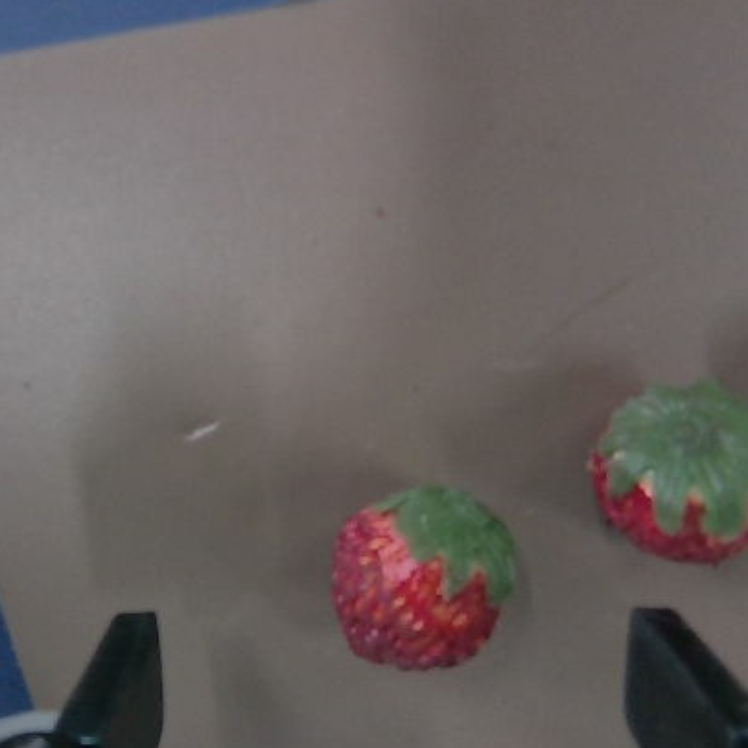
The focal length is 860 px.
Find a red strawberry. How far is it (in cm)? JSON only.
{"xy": [424, 557], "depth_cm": 14.4}
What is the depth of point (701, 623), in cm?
18.3
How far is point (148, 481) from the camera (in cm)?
16.1
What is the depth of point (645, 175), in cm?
15.1
